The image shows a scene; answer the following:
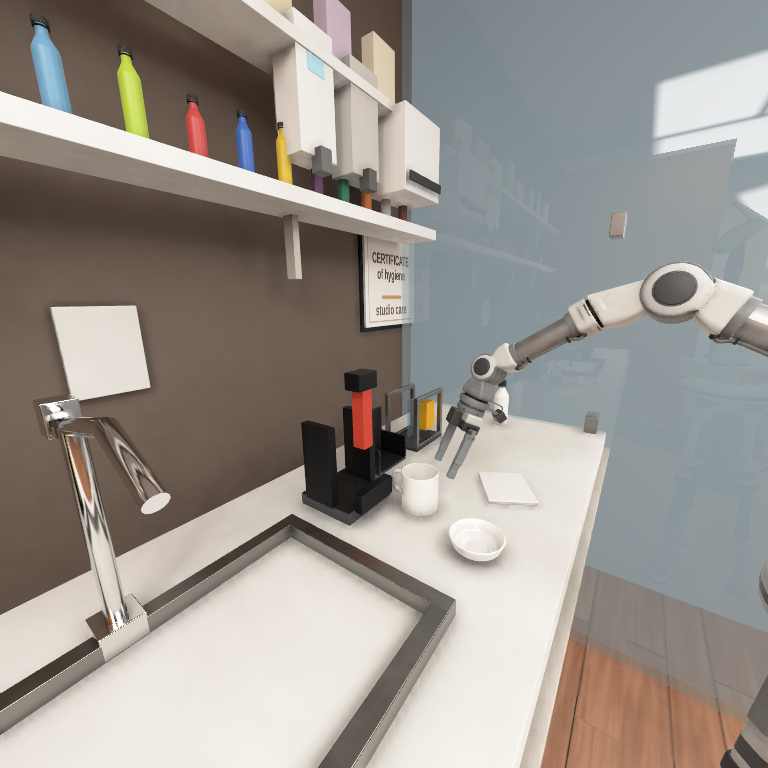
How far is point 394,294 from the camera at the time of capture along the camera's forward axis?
162.6cm

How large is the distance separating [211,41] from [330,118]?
33.8cm

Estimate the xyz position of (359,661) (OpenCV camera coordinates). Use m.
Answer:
(-0.035, 0.391, 0.487)

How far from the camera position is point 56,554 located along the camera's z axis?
2.513ft

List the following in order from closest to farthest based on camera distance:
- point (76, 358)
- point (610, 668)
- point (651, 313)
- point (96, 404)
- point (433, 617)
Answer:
point (433, 617) → point (651, 313) → point (76, 358) → point (96, 404) → point (610, 668)

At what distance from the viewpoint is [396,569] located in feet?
2.009

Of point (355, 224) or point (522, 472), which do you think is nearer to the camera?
point (522, 472)

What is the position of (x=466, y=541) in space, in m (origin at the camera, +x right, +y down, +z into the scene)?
(0.171, 0.326, 0.714)

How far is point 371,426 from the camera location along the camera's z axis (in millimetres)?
803

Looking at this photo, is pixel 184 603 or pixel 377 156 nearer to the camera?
pixel 184 603

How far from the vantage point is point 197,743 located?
39.8 cm

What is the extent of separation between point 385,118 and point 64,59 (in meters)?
0.837

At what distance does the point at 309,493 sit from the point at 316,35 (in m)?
1.149

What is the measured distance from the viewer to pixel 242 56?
87.6 cm

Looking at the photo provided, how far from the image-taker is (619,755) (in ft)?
3.700

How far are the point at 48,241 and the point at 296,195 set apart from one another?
1.723 feet

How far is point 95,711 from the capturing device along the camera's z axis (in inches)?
16.98

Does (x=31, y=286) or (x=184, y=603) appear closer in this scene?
(x=184, y=603)

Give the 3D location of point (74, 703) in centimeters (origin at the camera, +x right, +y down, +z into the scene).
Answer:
(-39.4, 40.7, 44.0)

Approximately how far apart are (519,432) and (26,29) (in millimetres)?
1589

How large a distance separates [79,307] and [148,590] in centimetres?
58.8

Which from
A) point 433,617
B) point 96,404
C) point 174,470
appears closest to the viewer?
point 433,617

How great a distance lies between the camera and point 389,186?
1204 millimetres
